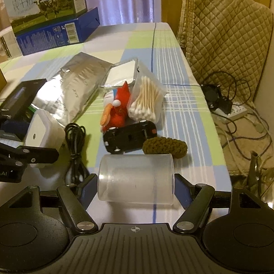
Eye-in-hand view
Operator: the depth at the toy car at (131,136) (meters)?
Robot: 0.207
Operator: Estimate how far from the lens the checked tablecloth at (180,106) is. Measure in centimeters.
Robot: 26.4
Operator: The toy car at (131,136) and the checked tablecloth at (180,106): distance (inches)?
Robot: 4.3
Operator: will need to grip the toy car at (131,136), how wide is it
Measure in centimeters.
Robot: 3.4
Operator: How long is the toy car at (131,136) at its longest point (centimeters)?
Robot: 6.7
